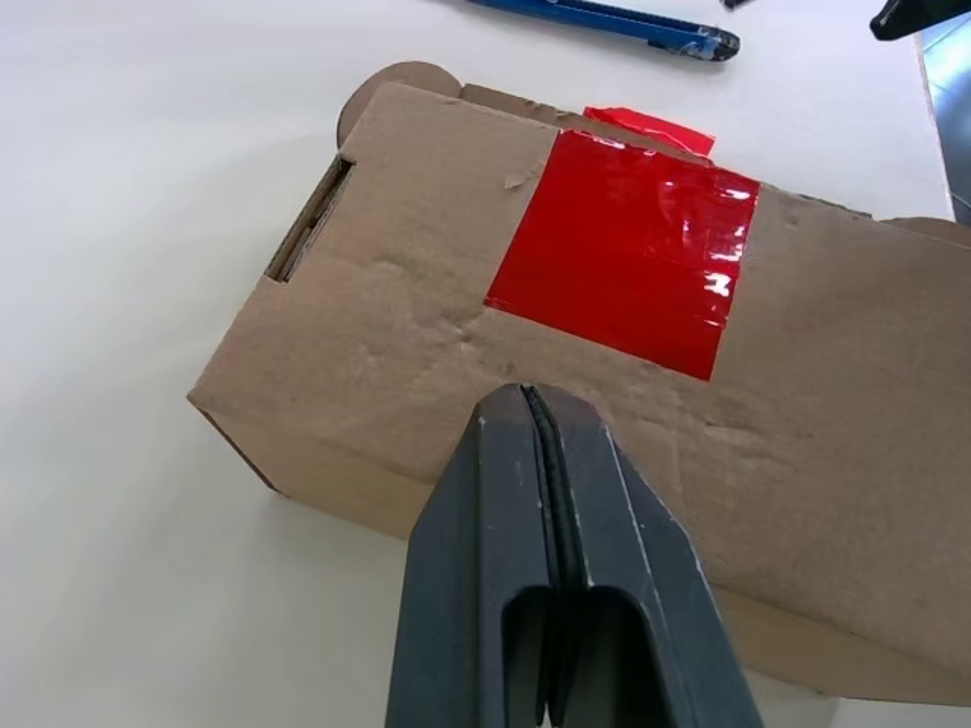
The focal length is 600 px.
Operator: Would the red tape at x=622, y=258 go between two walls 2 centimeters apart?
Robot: no
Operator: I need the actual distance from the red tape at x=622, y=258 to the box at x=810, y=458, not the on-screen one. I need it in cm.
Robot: My estimate is 4.8 centimeters.
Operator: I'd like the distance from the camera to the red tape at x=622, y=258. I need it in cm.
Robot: 11.5 centimeters from the camera.
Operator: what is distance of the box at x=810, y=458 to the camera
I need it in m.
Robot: It's about 0.099 meters away.
